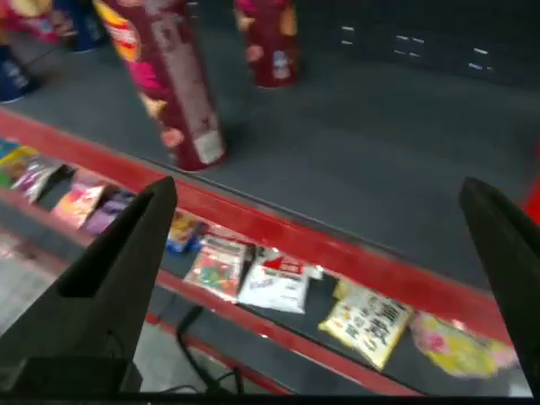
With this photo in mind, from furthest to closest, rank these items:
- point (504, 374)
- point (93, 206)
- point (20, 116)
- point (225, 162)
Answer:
point (93, 206)
point (504, 374)
point (20, 116)
point (225, 162)

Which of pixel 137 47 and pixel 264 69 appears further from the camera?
pixel 264 69

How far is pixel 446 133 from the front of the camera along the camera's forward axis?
1.329ft

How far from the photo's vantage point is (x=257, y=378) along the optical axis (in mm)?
1104

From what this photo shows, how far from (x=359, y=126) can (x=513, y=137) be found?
168 mm

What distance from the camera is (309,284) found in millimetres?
763

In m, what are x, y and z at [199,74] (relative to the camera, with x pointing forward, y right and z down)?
(0.344, -0.065, -0.118)

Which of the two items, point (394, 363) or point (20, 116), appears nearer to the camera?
point (20, 116)

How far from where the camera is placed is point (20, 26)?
27.02 inches

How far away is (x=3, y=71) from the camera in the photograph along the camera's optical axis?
1.751 feet

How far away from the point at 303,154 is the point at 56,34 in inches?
18.73

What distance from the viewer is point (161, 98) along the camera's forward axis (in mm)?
336

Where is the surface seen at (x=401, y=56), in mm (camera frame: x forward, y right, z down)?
(498, 181, -201)

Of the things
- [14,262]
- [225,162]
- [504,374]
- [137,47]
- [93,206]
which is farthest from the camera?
[14,262]

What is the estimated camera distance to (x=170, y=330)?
1.210 metres

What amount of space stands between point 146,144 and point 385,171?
289mm

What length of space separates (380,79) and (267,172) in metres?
0.216

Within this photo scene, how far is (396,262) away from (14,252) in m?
1.574

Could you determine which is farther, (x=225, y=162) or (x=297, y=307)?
(x=297, y=307)

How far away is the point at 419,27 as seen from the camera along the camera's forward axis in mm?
461

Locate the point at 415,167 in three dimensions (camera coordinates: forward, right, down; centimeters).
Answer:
(37.8, 15.3, -3.7)

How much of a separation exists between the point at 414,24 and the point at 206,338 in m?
1.031

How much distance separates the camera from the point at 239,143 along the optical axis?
434 mm
